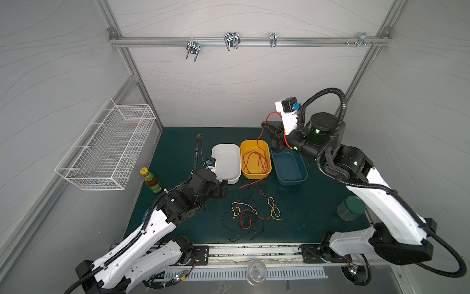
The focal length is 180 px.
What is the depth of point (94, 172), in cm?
64.3
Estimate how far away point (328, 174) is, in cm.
39.9
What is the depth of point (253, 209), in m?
0.873
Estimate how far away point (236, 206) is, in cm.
86.7
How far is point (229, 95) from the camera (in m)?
1.102
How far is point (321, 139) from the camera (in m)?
0.377
